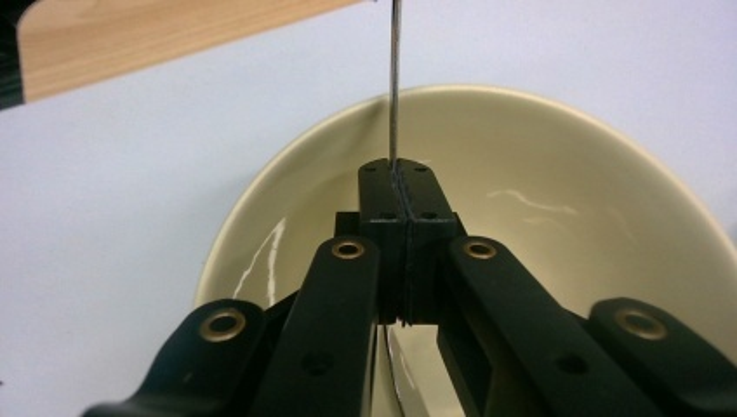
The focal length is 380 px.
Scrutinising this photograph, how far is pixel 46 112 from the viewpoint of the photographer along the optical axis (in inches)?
7.09

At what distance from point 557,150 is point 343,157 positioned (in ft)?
0.196

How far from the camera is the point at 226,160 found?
170 millimetres

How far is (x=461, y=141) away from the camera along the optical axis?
11.2 cm

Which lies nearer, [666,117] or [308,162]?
[308,162]

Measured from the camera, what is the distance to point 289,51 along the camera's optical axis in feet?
0.630

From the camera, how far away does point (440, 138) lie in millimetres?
112

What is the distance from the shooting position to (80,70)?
0.700 ft

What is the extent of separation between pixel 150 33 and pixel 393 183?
8.28 inches

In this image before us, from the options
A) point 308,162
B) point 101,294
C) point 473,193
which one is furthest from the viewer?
point 101,294

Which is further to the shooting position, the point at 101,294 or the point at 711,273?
the point at 101,294

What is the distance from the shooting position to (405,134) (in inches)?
4.31

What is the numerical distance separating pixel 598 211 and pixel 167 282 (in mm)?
156

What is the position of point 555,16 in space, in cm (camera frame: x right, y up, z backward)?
(9.9, 10.2, -19.8)

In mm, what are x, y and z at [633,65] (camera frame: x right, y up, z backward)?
(132, 72, -187)

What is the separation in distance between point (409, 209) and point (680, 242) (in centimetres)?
6.7

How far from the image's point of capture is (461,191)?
5.02 inches

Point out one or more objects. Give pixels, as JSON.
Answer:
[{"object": "thin metal spoon", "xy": [393, 79]}]
